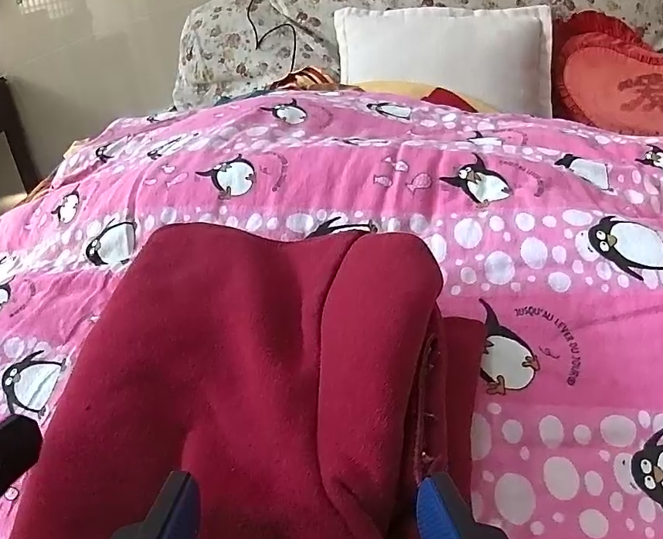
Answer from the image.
d(the spot at pixel <408, 144>, the spot at pixel <6, 430>) (inches) = 13.2
the spot at pixel <37, 158> compared to the spot at pixel <163, 520>, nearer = spot at pixel <163, 520>
depth reading for the spot at pixel <547, 189> (inches) = 12.3
spatial distance the spot at pixel <340, 171> to the spot at pixel <37, 158> (inches) = 69.4
real distance the spot at pixel <163, 520> to the spot at pixel <547, 189> (inches) = 12.5
more distant of the spot at pixel <6, 430> / the spot at pixel <127, 435> = spot at pixel <127, 435>
estimated depth of the spot at pixel <408, 144> (inches) = 14.6
the spot at pixel <340, 171> camera distance (inches) = 13.8
